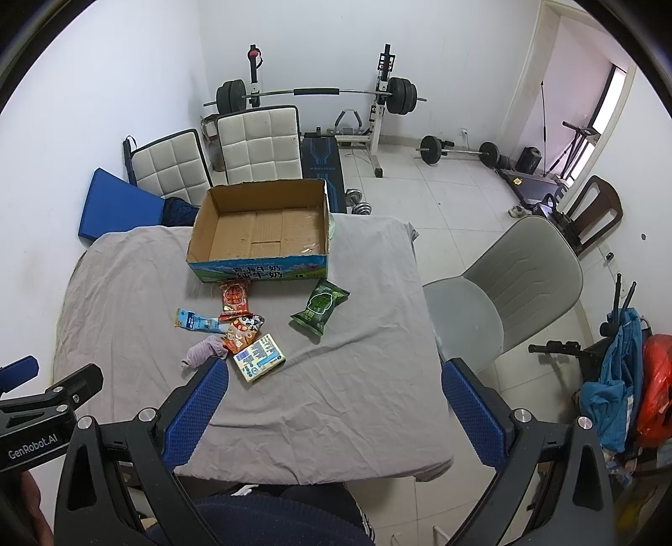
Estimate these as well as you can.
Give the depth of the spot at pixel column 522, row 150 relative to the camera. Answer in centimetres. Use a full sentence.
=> From where the picture was taken, the spot at pixel column 522, row 150 is about 217.7 cm away.
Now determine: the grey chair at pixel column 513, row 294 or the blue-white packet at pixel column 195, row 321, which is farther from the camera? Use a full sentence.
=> In terms of distance to the camera, between the grey chair at pixel column 513, row 294 and the blue-white packet at pixel column 195, row 321 the larger belongs to the grey chair.
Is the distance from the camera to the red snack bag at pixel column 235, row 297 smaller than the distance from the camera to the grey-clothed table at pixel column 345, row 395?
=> No.
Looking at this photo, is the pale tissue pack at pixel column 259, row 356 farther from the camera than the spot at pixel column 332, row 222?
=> No.
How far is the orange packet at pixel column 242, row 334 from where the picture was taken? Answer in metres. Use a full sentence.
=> In this image, the depth of the orange packet at pixel column 242, row 334 is roughly 0.508 m.
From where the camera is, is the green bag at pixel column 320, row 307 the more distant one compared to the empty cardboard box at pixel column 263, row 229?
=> No.
